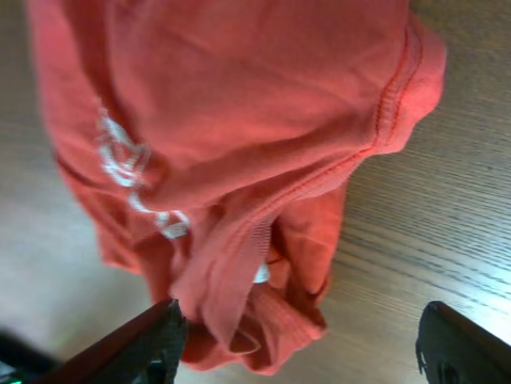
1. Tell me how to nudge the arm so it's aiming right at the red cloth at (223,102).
left 0.036 m, up 0.042 m
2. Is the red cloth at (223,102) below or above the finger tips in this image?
above
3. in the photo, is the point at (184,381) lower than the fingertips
yes
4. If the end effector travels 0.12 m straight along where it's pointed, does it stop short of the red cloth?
no
